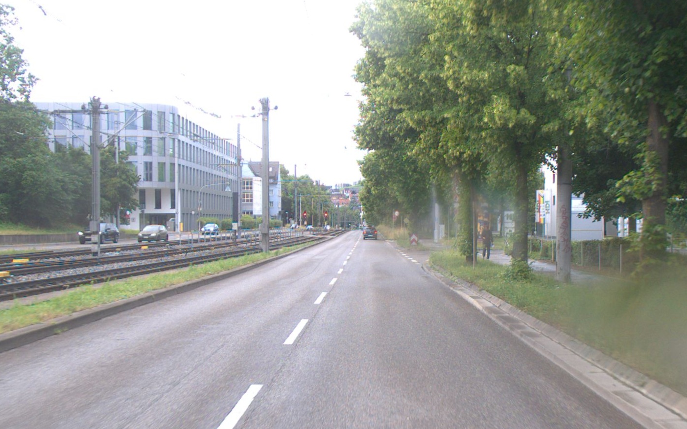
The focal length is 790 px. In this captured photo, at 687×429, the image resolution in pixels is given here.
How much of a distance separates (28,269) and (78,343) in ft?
67.8

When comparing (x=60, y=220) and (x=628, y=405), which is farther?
(x=60, y=220)

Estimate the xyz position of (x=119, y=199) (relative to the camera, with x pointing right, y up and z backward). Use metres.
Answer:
(-21.74, 1.40, -78.55)

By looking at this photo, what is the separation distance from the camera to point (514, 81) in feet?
59.7

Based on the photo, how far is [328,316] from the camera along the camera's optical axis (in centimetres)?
1422

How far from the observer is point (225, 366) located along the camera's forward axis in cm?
896

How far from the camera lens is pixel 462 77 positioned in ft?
58.8

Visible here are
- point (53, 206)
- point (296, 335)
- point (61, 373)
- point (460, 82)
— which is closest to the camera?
point (61, 373)

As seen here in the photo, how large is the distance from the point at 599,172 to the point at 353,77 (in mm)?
10313

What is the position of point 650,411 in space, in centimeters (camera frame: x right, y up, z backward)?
(251, -154, -631)

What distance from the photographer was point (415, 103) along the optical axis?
801 inches

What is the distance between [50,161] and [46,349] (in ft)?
223

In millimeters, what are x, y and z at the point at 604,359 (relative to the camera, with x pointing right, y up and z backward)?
(2920, -1552, -8658)

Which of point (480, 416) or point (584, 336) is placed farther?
point (584, 336)

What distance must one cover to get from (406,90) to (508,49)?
10.0 ft

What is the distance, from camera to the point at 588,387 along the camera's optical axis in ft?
25.7

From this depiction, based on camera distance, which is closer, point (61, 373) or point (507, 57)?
point (61, 373)

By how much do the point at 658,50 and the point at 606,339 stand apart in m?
3.60

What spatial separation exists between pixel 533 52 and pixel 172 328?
11598 millimetres

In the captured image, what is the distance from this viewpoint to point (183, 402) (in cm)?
718

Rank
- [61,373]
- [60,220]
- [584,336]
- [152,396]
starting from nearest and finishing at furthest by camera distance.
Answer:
[152,396] < [61,373] < [584,336] < [60,220]

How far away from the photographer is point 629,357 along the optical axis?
820 cm

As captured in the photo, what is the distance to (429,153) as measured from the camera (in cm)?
2757
